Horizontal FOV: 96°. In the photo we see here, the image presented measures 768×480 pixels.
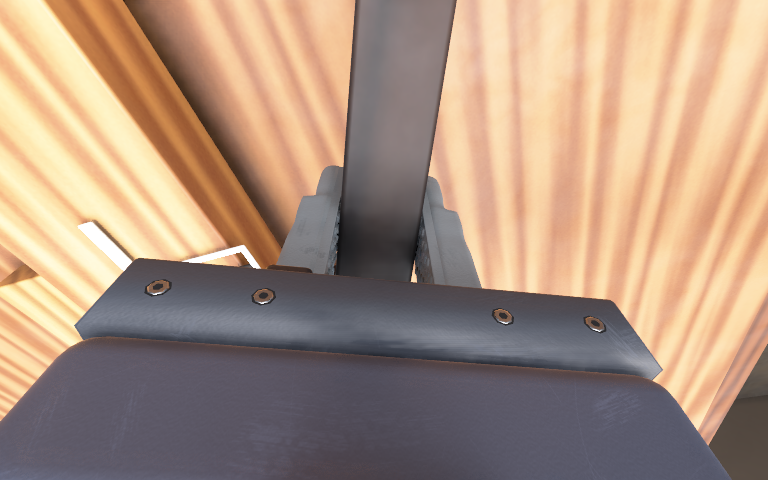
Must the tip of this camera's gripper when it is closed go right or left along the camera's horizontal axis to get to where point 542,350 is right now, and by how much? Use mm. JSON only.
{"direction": "right", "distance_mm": 33}

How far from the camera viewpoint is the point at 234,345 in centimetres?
6.3

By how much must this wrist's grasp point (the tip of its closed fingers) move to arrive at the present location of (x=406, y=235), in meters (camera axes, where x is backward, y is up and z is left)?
(0.034, -0.022, -0.011)

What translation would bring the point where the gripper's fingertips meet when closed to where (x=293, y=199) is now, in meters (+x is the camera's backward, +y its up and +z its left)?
(-0.106, 0.008, 0.068)

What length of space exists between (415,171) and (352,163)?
2.2 centimetres

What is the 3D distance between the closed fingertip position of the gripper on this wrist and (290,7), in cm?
12.1

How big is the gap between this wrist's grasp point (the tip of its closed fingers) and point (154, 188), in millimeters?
121

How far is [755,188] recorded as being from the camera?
0.261 metres

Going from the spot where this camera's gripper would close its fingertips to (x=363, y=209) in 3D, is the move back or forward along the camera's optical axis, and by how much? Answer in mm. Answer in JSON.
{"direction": "back", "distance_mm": 38}

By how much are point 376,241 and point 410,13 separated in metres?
0.073

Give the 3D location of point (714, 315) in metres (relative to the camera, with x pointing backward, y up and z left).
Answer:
(-0.349, -0.076, -0.333)

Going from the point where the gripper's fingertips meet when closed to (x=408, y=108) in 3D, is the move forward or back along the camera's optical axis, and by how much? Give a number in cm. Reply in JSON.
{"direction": "back", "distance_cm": 5.0}

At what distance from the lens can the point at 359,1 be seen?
0.101 m

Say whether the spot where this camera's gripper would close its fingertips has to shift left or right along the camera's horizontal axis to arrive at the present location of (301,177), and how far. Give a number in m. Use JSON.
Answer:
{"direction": "left", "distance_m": 0.059}

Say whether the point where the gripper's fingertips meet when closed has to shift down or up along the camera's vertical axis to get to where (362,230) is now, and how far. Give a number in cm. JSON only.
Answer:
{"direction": "down", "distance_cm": 2.0}

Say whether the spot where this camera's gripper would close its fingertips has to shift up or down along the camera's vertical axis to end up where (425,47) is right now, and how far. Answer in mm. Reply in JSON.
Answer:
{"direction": "up", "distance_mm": 35}

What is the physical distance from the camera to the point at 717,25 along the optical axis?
7.76 inches

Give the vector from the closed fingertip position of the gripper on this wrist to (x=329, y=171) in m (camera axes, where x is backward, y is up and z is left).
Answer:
(0.014, 0.006, 0.021)

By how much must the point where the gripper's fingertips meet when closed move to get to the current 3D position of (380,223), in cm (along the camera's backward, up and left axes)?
(3.6, -1.7, -0.1)
